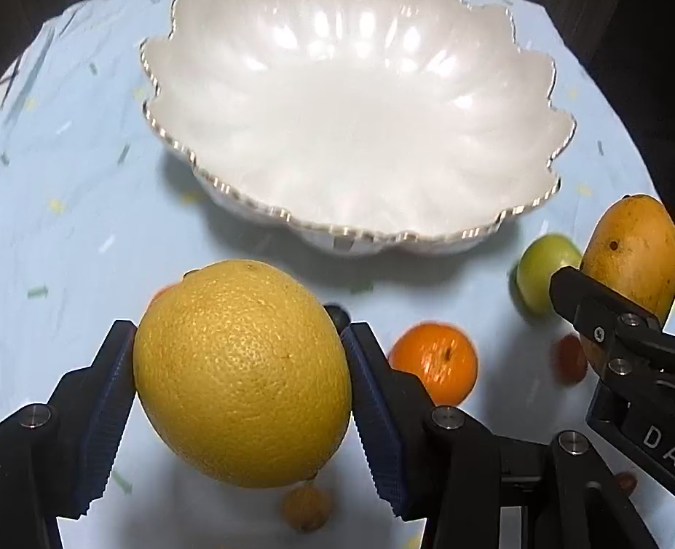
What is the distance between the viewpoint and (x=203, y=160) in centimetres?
25.0

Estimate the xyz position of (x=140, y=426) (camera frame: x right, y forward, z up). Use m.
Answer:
(-0.096, 0.205, -0.081)

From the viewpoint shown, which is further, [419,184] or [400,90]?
[400,90]

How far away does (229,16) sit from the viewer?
0.294 meters

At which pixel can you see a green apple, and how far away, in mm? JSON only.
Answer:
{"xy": [541, 273], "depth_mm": 240}

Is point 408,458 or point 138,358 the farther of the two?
point 138,358

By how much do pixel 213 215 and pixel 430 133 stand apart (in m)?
0.166

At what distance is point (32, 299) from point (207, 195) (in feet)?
0.419

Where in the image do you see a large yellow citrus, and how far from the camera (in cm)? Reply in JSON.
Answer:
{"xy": [242, 375], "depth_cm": 8.8}

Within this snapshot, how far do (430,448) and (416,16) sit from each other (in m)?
0.355

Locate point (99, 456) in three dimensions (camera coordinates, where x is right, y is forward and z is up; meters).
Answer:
(-0.041, 0.069, -0.035)

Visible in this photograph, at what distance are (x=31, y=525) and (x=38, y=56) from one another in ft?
1.318

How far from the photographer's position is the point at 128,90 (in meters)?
0.299

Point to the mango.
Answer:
(632, 258)

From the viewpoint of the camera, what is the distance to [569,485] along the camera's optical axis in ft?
0.207

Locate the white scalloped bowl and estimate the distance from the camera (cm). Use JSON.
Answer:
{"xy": [246, 87], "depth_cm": 30.6}

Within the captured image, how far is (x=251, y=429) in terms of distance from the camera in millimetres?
87

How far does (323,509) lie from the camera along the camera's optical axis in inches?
7.45

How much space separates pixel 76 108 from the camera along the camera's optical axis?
0.285 metres

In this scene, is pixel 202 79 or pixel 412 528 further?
pixel 202 79

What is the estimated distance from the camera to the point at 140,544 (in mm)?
178
